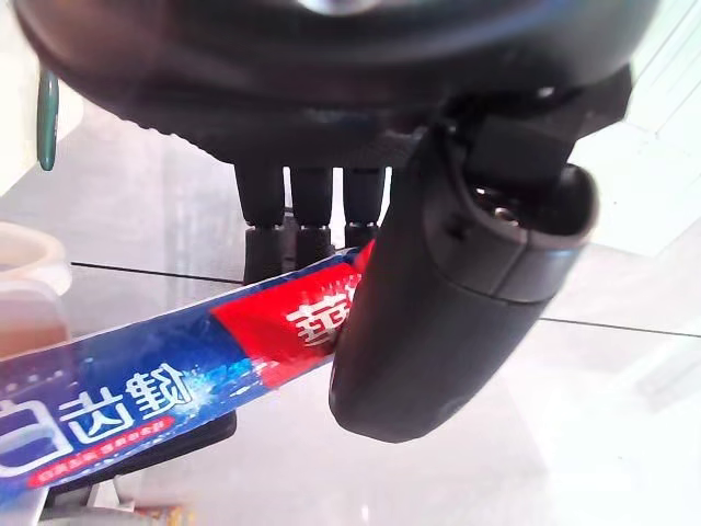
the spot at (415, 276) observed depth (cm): 6
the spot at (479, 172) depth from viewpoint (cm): 5
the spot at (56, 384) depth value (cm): 7
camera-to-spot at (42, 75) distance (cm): 25
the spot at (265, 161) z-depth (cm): 7
